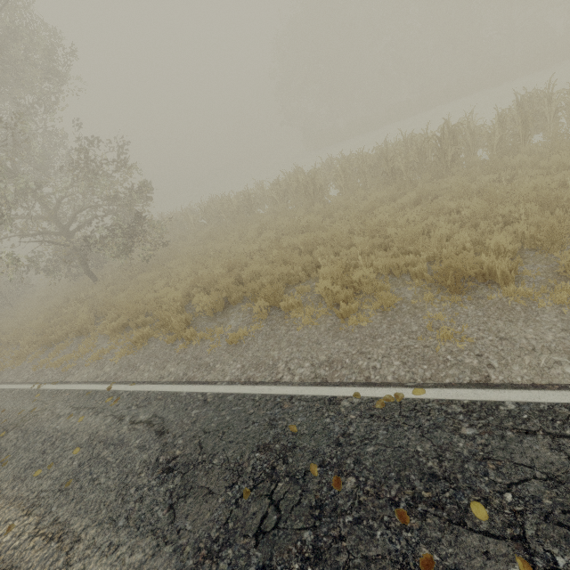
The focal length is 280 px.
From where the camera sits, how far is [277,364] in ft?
17.6

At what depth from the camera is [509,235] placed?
585 cm

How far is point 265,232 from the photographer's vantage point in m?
12.1

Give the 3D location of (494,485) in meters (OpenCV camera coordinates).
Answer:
(1.91, 1.83, 2.60)

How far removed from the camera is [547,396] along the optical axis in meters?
3.10

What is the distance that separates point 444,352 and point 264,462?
2990mm

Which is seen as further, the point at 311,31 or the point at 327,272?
the point at 311,31

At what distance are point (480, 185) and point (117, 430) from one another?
11081 mm

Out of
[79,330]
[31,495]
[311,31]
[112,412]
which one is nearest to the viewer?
[31,495]

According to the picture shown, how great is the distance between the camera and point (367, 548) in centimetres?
254

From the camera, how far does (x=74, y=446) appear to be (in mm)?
5223

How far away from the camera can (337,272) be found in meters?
6.45

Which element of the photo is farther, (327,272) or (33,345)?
(33,345)

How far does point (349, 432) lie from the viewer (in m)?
3.55

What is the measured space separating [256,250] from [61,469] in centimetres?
825

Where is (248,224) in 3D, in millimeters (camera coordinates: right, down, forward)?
(-1860, -3100, 14695)

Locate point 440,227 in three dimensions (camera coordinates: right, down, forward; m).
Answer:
(3.97, -1.47, 7.29)

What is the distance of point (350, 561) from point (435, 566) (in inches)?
27.3

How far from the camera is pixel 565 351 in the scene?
3580mm

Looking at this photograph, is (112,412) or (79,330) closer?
(112,412)

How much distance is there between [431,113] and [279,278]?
2964 cm

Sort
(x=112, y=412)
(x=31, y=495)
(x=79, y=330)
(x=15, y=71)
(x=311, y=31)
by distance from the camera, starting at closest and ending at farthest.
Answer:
(x=31, y=495) → (x=112, y=412) → (x=79, y=330) → (x=15, y=71) → (x=311, y=31)
